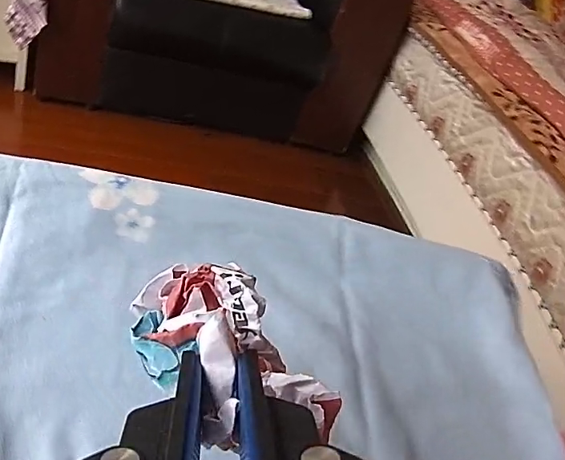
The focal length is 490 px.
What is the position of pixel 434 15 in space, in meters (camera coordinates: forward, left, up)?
(1.250, -0.439, 0.594)

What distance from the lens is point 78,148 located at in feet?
3.626

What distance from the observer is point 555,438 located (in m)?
0.263

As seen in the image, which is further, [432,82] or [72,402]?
[432,82]

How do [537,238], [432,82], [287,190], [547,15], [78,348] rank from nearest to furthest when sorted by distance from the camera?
[78,348]
[537,238]
[432,82]
[287,190]
[547,15]

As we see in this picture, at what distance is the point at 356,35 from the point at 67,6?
722 millimetres

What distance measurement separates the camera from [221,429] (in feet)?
0.347

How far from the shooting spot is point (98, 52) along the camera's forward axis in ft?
3.614

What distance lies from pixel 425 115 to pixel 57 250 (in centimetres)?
106.2

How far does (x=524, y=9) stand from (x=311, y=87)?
85.2cm

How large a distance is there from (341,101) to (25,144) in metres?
0.832

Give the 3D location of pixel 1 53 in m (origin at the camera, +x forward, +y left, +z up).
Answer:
(1.101, 0.733, 0.480)

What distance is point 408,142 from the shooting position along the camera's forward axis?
1217 millimetres

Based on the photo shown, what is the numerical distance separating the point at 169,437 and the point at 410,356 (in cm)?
23.4

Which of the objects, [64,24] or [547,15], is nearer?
[64,24]

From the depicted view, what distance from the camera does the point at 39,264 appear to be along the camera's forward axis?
0.240 meters

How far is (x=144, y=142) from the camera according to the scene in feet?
3.949

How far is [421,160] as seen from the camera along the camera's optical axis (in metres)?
1.150

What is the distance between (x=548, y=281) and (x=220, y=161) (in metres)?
0.829

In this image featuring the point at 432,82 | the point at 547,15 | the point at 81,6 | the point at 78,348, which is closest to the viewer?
the point at 78,348

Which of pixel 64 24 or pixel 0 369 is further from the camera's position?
pixel 64 24

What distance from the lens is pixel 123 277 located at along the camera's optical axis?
255mm

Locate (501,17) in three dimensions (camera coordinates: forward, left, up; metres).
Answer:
(1.200, -0.627, 0.589)
